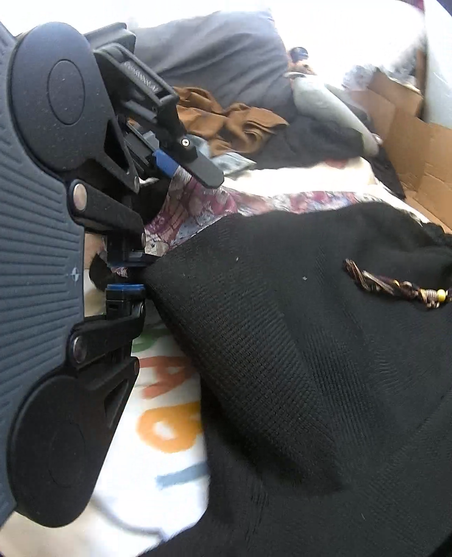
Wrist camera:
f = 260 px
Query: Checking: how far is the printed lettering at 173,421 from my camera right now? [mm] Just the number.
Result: 121
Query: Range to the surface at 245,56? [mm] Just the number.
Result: 483
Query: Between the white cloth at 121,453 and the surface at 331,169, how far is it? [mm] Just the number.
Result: 502
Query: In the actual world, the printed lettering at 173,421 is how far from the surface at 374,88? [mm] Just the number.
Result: 853
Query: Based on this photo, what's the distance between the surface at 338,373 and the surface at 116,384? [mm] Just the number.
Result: 120
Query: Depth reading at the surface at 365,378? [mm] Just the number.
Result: 127
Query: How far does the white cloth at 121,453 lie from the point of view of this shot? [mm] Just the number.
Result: 104
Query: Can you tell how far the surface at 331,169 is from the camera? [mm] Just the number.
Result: 420
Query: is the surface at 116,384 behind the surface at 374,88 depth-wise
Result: No
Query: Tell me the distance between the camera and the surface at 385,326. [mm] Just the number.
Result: 164
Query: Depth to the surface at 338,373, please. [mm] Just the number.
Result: 131
